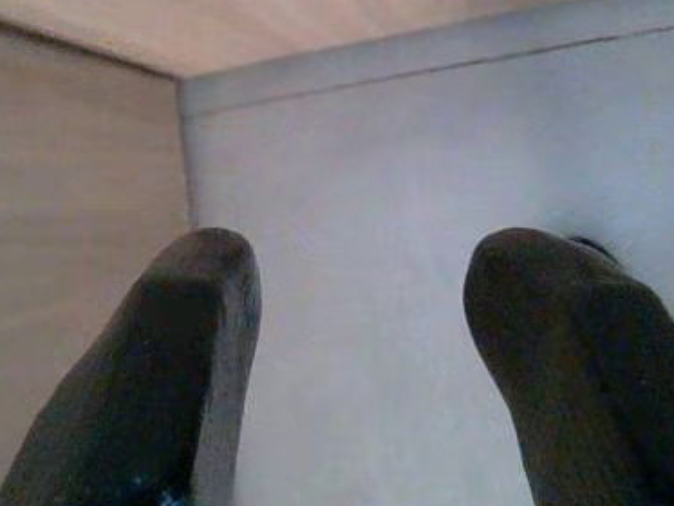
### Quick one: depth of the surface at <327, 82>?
About 27.3 inches.

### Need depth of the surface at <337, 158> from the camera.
Roughly 27.6 inches from the viewpoint.

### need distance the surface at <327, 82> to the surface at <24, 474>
Straight line: 25.8 inches.

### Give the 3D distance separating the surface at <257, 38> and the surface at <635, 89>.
My estimate is 13.0 inches.

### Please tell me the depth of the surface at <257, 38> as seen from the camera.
24.0 inches.

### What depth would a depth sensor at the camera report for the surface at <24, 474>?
2.5 inches.

